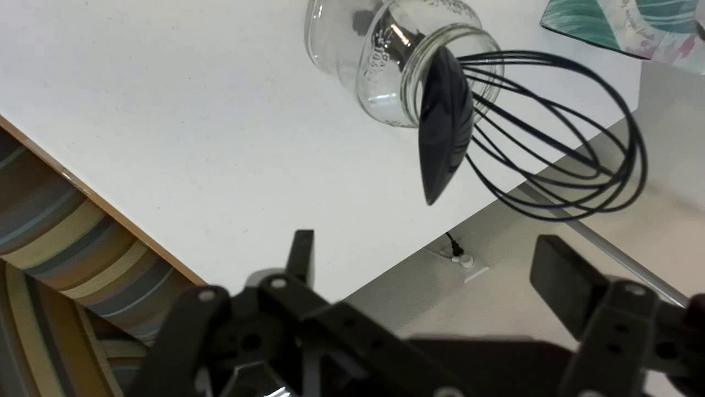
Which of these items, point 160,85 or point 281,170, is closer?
point 160,85

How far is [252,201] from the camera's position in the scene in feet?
1.41

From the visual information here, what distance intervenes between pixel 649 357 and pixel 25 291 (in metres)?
0.68

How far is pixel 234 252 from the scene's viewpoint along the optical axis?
1.500 ft

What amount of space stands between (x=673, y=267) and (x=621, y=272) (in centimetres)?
9.0

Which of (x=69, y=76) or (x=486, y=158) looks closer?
(x=69, y=76)

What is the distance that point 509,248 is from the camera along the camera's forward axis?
995mm

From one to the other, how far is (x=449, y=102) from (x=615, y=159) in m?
1.01

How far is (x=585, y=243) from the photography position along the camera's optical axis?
2.981 ft

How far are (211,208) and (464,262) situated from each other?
75.4cm

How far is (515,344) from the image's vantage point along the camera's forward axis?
0.311 ft

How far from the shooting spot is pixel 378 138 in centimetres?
44.5

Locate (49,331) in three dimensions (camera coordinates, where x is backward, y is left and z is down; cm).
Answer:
(-51.8, 38.7, 16.8)

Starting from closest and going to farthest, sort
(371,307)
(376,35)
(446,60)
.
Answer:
(446,60)
(376,35)
(371,307)

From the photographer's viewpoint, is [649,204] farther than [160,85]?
Yes

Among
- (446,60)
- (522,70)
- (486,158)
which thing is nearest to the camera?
(446,60)

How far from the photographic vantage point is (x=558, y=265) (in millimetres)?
142

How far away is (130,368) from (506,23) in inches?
24.51

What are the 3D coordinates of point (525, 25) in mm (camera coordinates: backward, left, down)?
(-436, -186, -188)

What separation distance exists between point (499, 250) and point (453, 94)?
892mm

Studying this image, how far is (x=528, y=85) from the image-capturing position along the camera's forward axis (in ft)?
1.59

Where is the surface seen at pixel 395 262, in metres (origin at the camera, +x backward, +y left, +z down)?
(-0.575, -0.061, 0.088)

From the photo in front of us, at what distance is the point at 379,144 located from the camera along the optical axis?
0.45m
